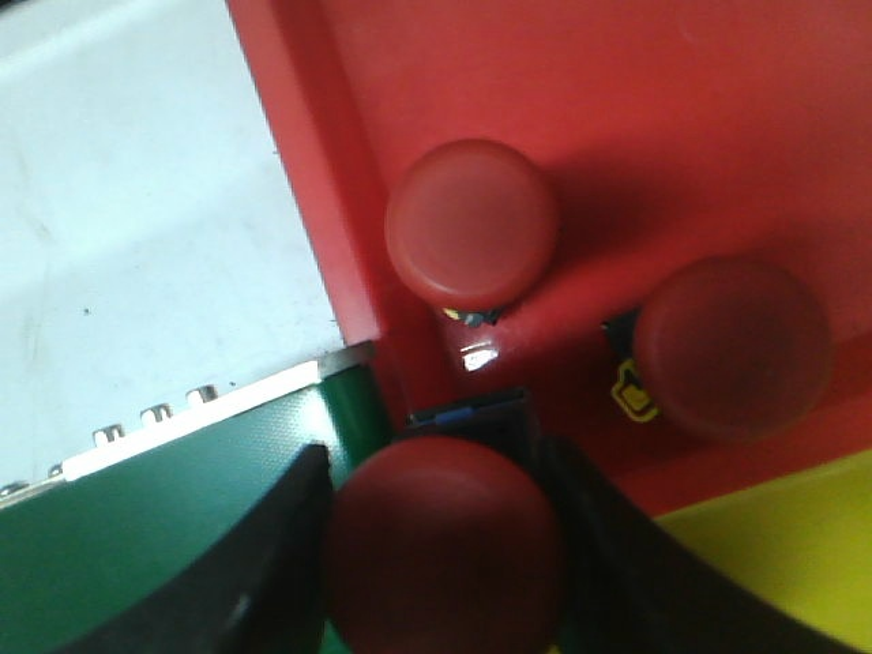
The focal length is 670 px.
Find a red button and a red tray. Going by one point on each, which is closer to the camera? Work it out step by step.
Red button: at (470, 228), depth ≈ 14.5 cm
Red tray: at (698, 128), depth ≈ 21.2 cm
Depths: 14.5 < 21.2
Closer to the camera: red button
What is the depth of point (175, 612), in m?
0.07
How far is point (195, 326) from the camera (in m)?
0.24
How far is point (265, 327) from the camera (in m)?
0.24
